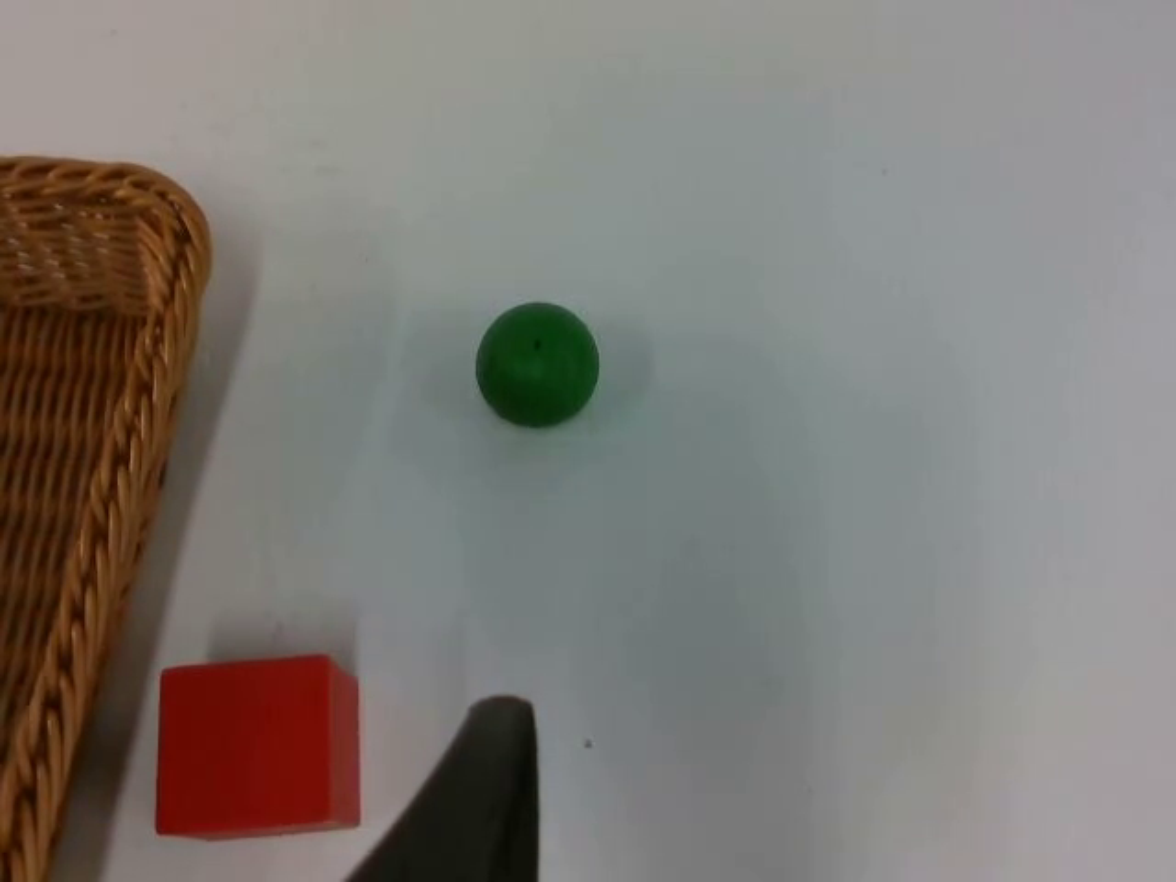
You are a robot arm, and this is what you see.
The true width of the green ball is 1.7 inches.
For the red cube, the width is 2.5 inches.
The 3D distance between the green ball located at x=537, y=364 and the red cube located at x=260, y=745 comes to 6.0 inches.
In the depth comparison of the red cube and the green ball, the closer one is the red cube.
